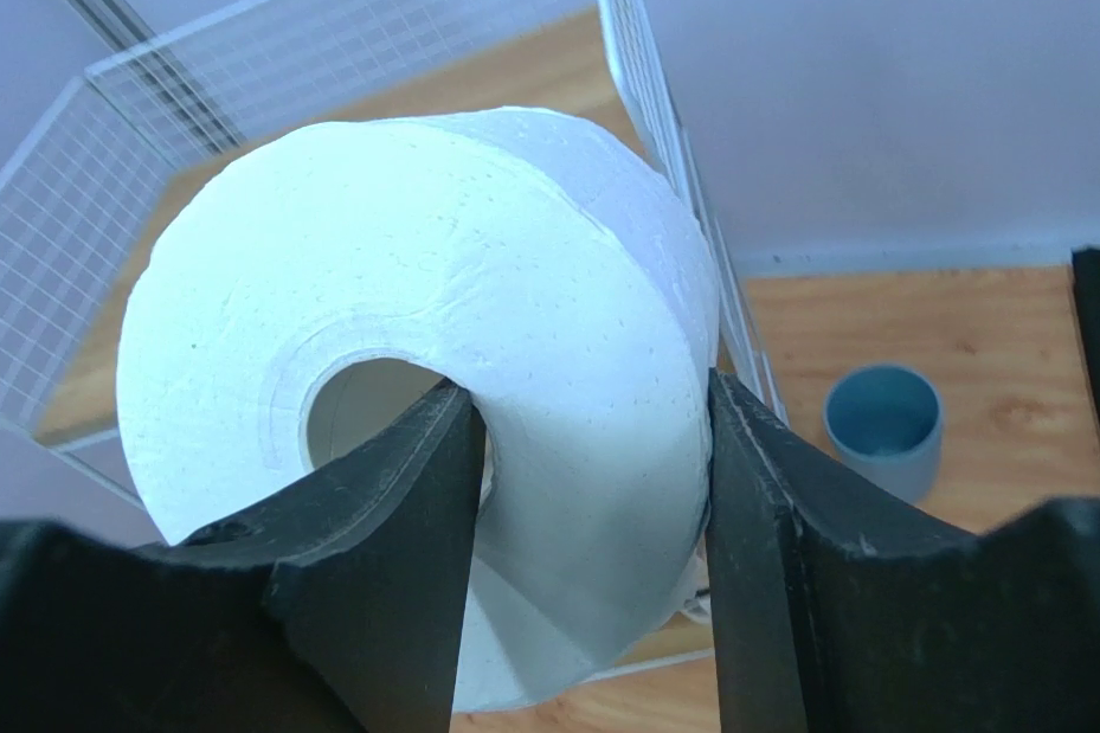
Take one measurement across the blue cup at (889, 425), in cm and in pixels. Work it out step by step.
Actual size ≈ 8.3 cm
Edges: (828, 395), (939, 450)
Apparent size = √((939 − 828)² + (450 − 395)²) = 124 px
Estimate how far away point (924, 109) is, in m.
0.614
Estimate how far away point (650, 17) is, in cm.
61.2
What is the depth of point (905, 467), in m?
0.513
